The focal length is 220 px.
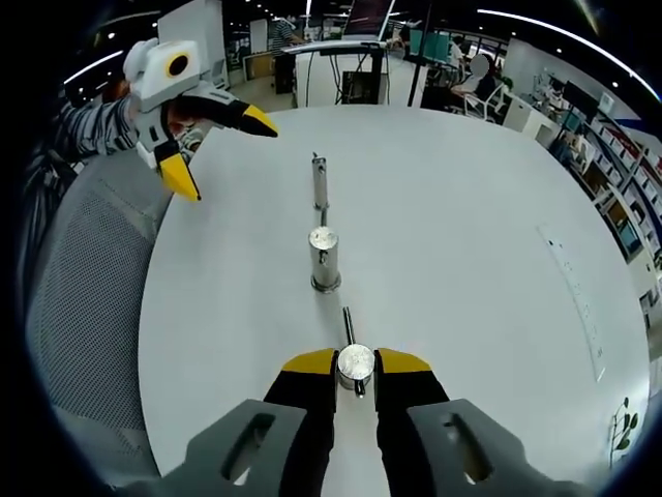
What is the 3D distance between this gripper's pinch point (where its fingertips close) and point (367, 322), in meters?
0.055

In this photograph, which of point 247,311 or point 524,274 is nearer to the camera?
point 247,311

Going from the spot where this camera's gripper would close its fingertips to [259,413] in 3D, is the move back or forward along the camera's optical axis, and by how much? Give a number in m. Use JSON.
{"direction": "back", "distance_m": 0.077}

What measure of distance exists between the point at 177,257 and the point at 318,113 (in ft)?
1.347

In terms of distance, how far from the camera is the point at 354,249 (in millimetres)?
219

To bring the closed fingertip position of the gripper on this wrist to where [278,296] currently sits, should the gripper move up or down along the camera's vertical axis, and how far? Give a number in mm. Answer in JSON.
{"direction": "up", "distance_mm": 23}

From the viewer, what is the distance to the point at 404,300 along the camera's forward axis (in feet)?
0.623

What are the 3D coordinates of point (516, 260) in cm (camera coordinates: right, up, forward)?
(22.3, -1.0, 22.0)

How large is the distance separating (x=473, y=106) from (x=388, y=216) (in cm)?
227.8

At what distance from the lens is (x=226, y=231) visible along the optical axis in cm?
22.6

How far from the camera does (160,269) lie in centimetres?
19.3

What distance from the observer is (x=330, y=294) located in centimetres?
19.1

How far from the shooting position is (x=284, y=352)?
0.161 meters

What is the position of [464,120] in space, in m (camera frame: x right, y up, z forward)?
(0.357, 0.392, 0.489)

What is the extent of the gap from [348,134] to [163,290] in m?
0.378

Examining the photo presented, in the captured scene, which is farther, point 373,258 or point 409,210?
point 409,210

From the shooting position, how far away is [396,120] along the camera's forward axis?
415mm

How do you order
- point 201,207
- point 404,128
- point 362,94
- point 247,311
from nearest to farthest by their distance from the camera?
point 247,311 → point 201,207 → point 404,128 → point 362,94

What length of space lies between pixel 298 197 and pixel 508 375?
31.0cm

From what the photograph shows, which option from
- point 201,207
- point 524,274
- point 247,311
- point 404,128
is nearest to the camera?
point 247,311

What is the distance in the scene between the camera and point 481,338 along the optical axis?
0.168 m

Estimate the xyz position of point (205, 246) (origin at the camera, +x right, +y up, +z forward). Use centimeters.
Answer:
(-15.9, 0.7, 21.3)

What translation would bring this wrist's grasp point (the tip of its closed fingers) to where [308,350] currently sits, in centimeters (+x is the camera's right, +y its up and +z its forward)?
(-3.3, -1.7, 3.8)

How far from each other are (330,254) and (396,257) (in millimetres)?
93

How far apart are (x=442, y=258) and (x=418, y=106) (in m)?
2.165

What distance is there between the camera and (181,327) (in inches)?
6.32
